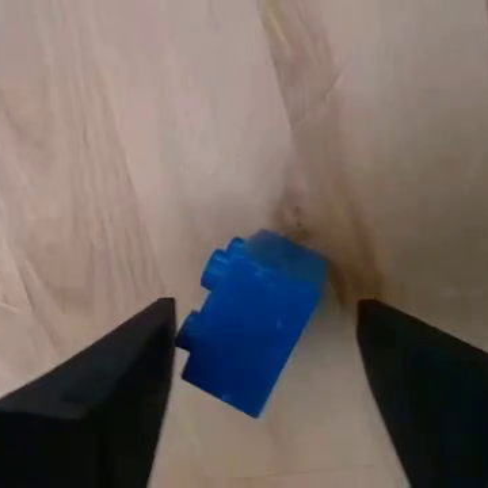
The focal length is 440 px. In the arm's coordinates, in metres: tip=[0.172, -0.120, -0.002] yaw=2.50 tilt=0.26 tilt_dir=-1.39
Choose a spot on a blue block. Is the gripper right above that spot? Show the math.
Blue block: pixel (260, 343)
Where the gripper would land: (266, 325)
Error right in the image: about 0.001 m
Error up in the image: about 0.002 m
Image right, in the arm's axes = (cos(yaw), sin(yaw)) = (cos(2.50), sin(2.50)) = (-0.801, 0.598)
Image up, in the arm's axes = (-sin(yaw), cos(yaw)) = (-0.598, -0.801)
Move = error right * image right + error up * image up = 0.001 * (-0.801, 0.598) + 0.002 * (-0.598, -0.801) = (-0.002, -0.001) m
Goal = tip + move = (0.172, -0.120) + (-0.002, -0.001) = (0.170, -0.121) m
Distance to move = sqrt((-0.002)^2 + (-0.001)^2) = 0.002 m
Lined up (within 0.02 m)? 0.002 < 0.02, so yes
